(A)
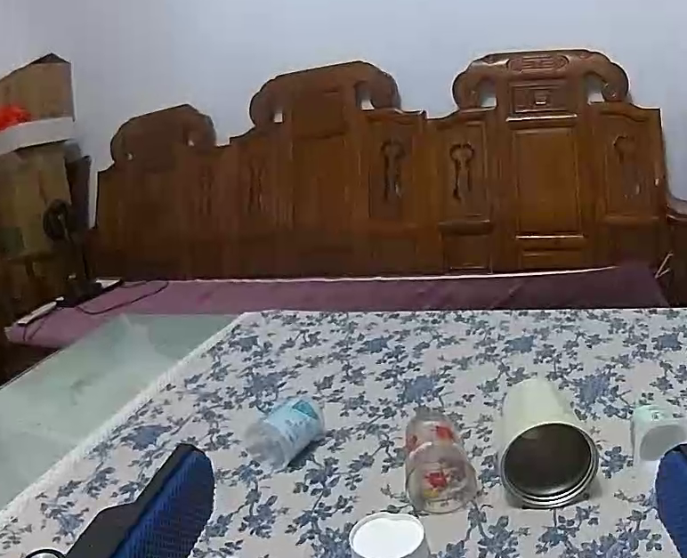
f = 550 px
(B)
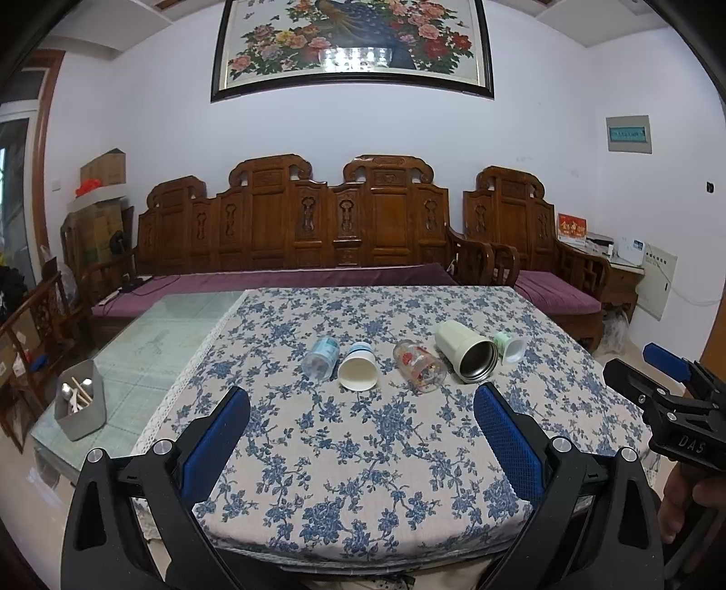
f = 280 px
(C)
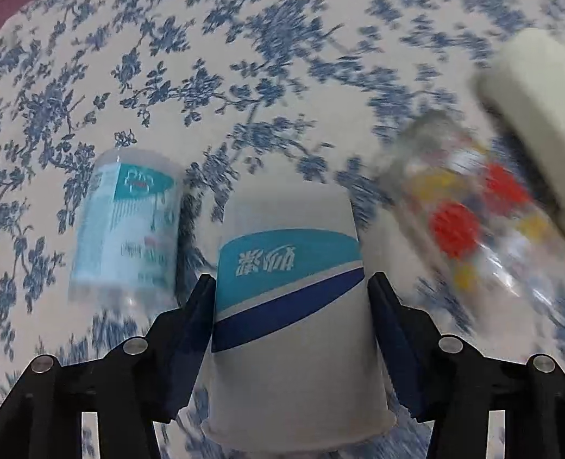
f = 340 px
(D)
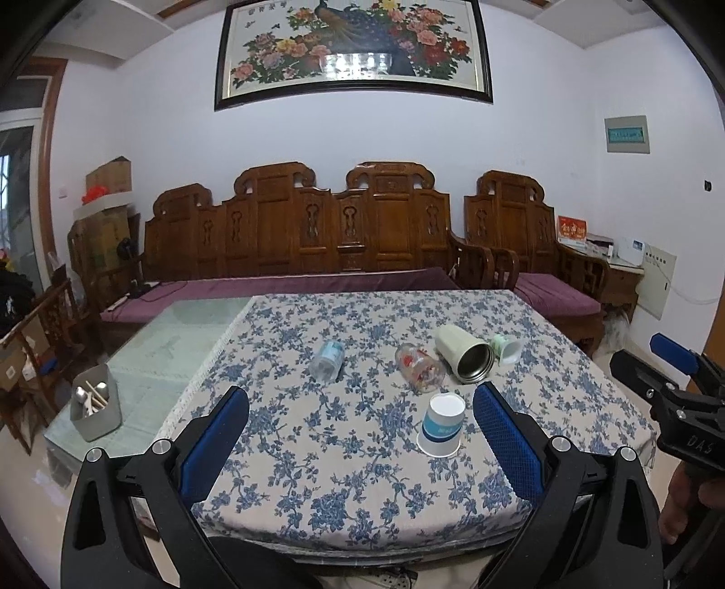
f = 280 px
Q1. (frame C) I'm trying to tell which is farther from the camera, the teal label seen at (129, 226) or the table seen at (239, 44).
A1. table

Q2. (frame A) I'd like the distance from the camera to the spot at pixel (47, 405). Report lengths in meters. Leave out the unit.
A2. 0.83

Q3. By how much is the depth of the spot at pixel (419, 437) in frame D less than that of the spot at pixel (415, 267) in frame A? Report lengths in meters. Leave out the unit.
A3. 1.27

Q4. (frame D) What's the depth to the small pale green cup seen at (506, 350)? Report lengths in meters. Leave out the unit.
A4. 0.57

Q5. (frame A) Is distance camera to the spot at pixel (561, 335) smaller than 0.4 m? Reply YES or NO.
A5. NO

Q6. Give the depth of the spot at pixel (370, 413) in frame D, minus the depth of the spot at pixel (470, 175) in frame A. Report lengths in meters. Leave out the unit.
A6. -1.12

